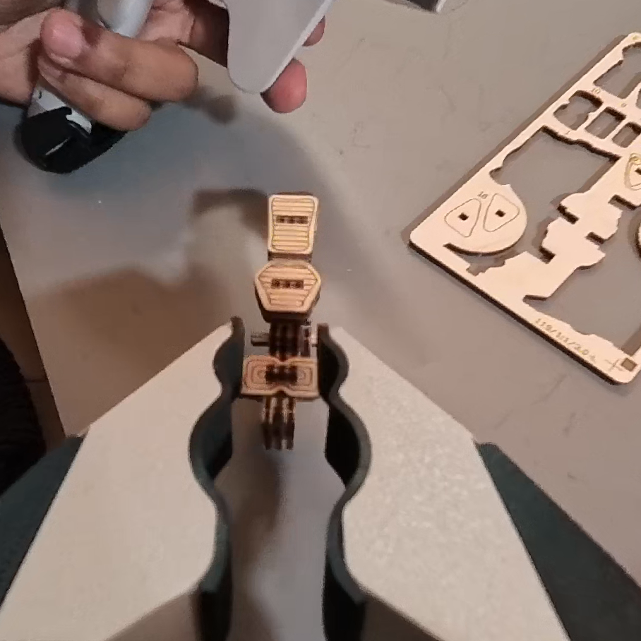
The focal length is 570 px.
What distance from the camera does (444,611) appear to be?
65 millimetres

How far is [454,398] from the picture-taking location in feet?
0.622

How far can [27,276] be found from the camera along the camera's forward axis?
0.210 m

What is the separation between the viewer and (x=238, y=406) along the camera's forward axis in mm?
185

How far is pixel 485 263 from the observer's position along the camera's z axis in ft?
0.721

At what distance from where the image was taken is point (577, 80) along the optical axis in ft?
0.907
